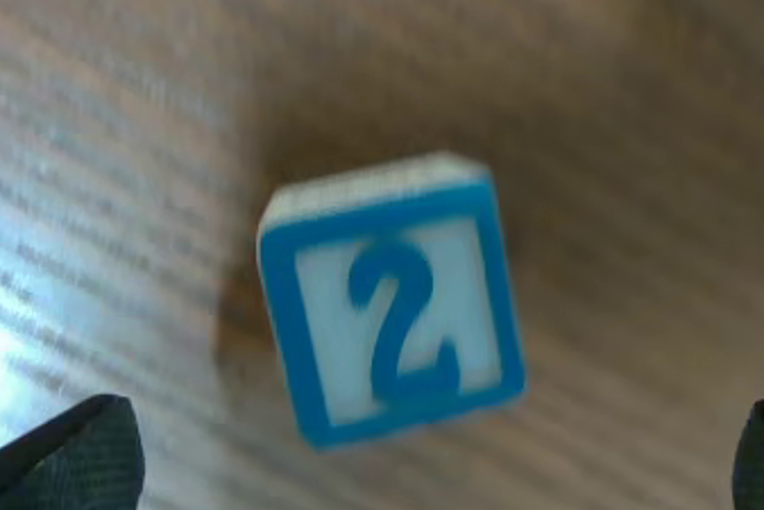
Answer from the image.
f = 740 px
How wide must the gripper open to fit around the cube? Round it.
3 centimetres or so.
